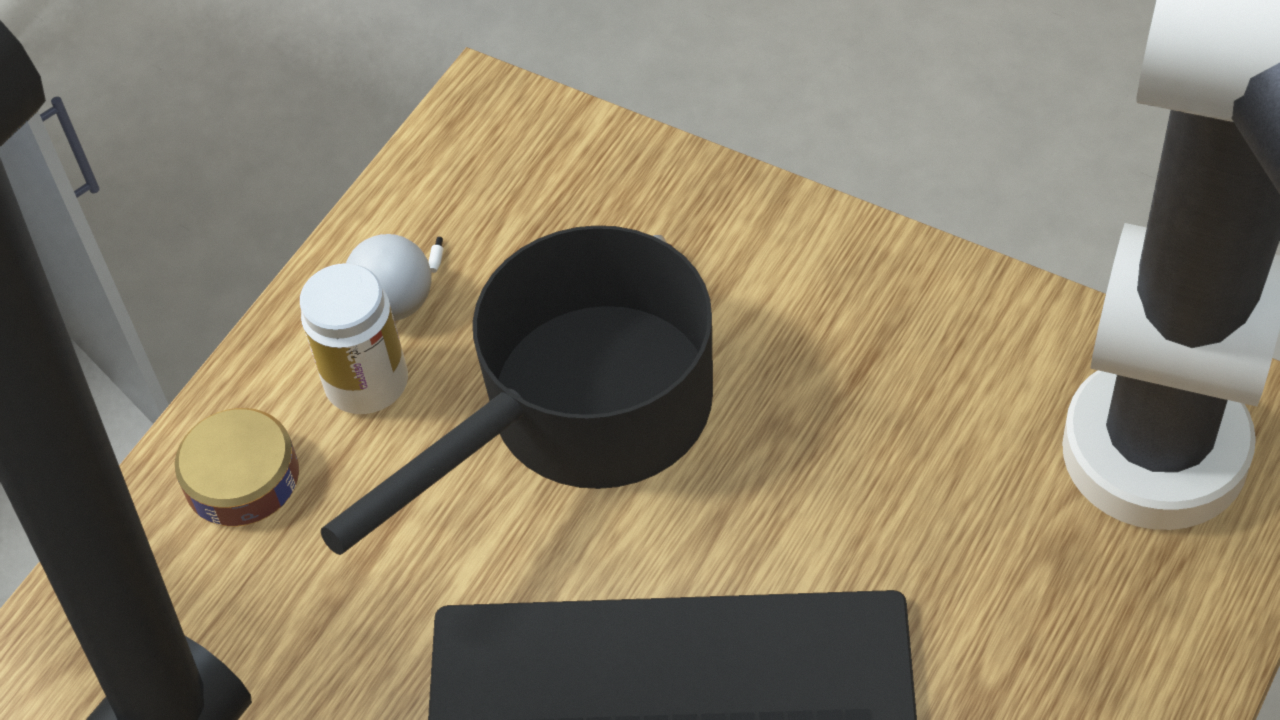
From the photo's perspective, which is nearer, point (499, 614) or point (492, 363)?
point (499, 614)

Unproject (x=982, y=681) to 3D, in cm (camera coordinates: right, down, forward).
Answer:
(22.9, 21.5, 137.0)

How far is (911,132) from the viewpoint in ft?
9.046

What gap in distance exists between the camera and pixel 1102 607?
1396 mm

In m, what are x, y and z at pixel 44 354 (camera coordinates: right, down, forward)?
(-0.244, -0.002, 0.838)

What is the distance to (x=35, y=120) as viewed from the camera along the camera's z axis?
2.054 m

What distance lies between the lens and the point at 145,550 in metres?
1.017

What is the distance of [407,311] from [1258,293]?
2.062ft

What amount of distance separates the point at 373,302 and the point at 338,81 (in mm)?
1493

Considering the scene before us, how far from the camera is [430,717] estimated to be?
136.7 cm

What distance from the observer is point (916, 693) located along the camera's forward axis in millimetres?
1368

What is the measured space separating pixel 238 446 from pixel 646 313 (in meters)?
0.322

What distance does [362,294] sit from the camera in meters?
1.454

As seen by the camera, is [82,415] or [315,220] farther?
[315,220]

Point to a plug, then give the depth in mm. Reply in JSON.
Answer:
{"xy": [436, 255], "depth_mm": 1601}

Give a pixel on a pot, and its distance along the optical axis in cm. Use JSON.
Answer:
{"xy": [575, 356], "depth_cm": 154.2}

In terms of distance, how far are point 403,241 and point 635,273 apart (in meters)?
0.178

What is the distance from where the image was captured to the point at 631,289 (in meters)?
1.546

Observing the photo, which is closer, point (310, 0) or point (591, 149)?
point (591, 149)
